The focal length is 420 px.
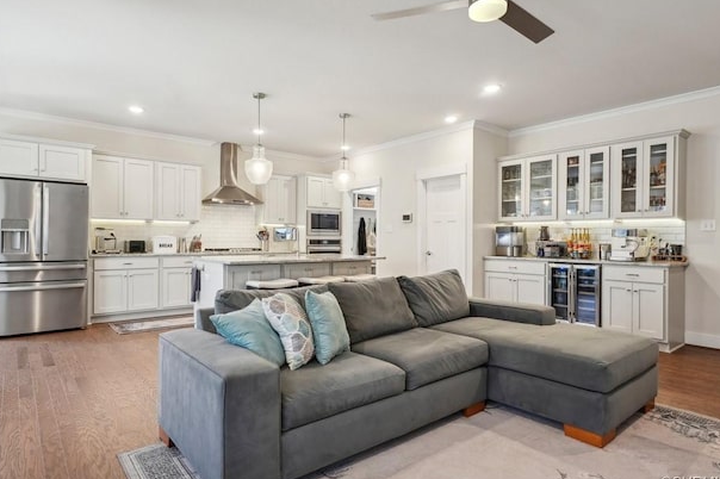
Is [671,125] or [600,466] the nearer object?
[600,466]

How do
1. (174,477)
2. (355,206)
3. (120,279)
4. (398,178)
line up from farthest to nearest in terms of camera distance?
(355,206)
(398,178)
(120,279)
(174,477)

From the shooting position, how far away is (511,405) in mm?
2747

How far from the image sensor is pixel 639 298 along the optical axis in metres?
4.49

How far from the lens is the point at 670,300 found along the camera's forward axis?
4.36 metres

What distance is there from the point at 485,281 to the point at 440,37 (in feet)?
11.5

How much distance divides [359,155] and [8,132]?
5.02m

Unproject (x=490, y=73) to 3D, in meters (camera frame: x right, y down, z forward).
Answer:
(1.28, -1.63, 4.15)

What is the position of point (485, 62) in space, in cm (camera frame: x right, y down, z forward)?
(116, -163, 390)

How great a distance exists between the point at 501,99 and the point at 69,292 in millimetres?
5748

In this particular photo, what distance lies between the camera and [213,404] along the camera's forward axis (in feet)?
5.64

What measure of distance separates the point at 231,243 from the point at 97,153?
2418 mm

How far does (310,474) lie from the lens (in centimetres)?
206

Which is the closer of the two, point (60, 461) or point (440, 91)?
point (60, 461)

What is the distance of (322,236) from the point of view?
7788mm

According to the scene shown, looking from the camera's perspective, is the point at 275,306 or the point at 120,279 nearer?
the point at 275,306

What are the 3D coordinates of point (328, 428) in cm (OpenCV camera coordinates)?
(-15, 91, 200)

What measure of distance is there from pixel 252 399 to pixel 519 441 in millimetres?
1602

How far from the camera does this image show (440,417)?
2539 millimetres

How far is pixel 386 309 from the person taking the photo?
10.0 ft

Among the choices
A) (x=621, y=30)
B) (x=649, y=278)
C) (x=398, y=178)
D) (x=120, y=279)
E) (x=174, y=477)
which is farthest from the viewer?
(x=398, y=178)

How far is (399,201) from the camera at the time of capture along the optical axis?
6.82 meters

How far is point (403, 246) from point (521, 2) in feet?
13.8
